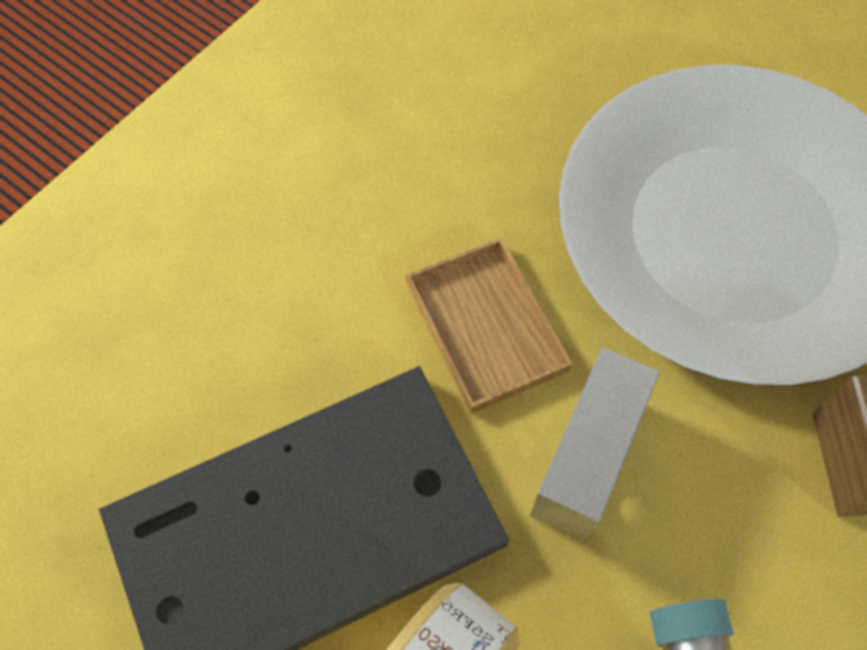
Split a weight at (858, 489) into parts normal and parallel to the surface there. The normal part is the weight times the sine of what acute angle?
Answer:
0 degrees
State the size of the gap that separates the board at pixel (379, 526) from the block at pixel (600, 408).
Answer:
0.015 m
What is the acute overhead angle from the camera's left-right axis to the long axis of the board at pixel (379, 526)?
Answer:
26 degrees
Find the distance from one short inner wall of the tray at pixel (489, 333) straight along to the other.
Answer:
0.073 m
